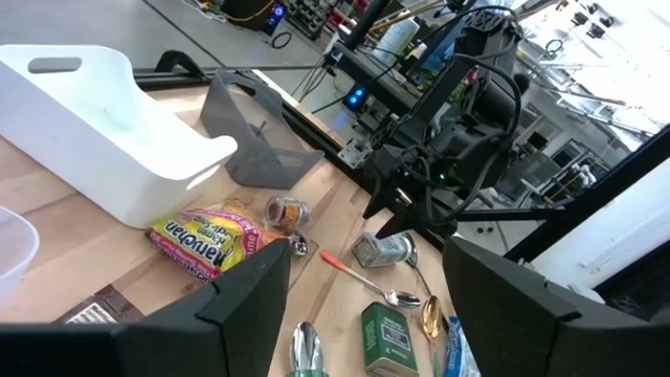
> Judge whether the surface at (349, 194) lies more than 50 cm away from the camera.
Yep.
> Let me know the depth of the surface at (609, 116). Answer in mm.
Roughly 4228 mm.
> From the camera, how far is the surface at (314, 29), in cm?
Roughly 527.8 cm.
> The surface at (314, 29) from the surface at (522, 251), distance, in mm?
Roughly 5329 mm.
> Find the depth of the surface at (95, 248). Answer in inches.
Roughly 11.8 in.
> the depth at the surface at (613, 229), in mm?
Roughly 3950 mm.
